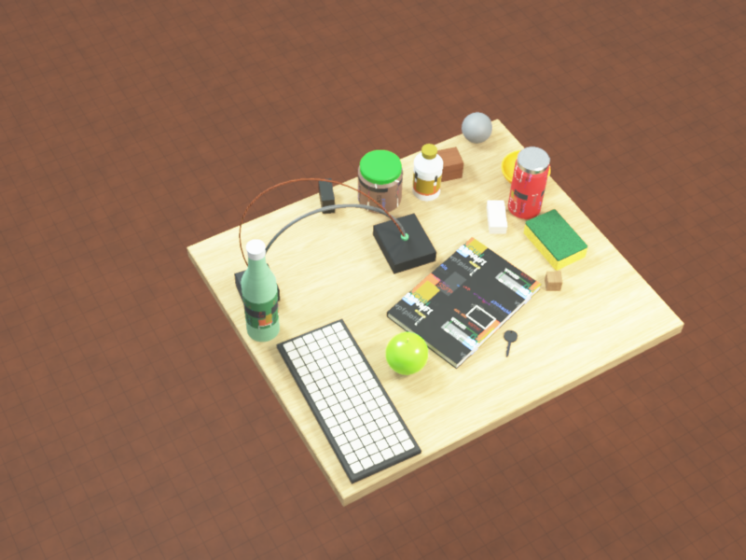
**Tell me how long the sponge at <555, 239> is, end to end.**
Around 12cm long.

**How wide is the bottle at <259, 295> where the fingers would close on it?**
Looks like 6cm.

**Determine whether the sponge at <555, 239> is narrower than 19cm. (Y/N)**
Y

